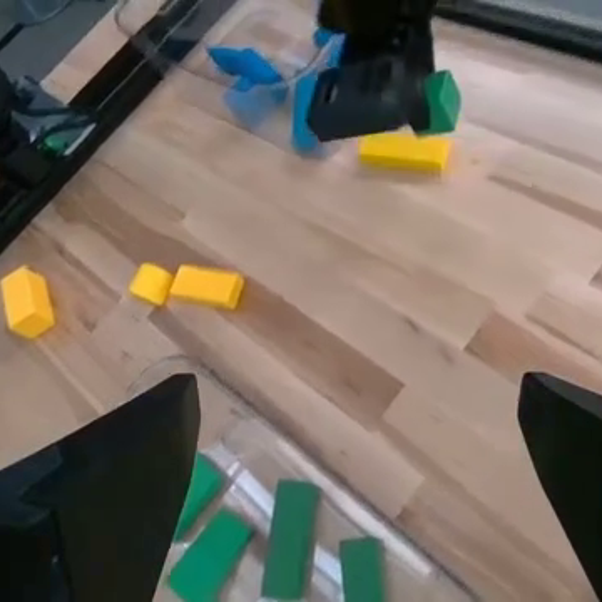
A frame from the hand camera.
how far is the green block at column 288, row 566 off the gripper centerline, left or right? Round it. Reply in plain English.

In the left-right direction, the green block at column 288, row 566 is displaced from the claw by 3 cm to the left.

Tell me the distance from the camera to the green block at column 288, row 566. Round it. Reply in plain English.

The green block at column 288, row 566 lies at roughly 36 cm from the camera.

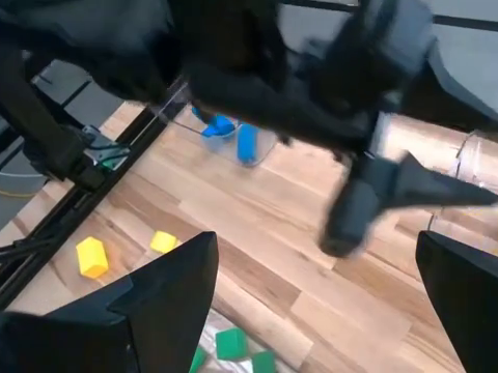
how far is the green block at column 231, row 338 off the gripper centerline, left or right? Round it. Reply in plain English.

In the left-right direction, the green block at column 231, row 338 is displaced from the claw by 9 cm to the left.

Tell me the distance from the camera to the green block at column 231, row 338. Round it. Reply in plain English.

The green block at column 231, row 338 lies at roughly 43 cm from the camera.

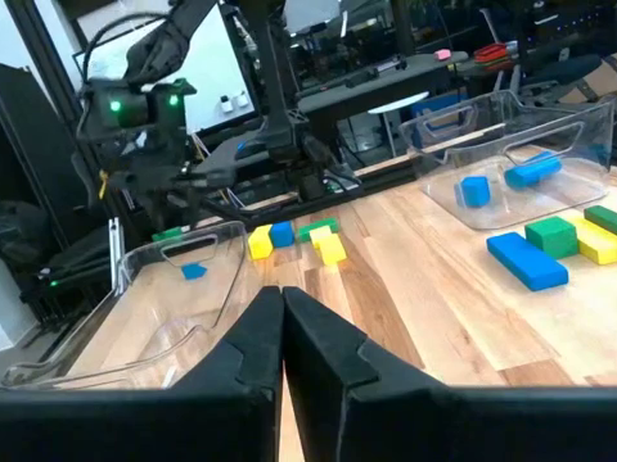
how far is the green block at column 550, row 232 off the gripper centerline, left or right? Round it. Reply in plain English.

In the left-right direction, the green block at column 550, row 232 is displaced from the claw by 27 cm to the right.

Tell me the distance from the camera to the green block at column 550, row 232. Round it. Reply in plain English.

The green block at column 550, row 232 lies at roughly 39 cm from the camera.

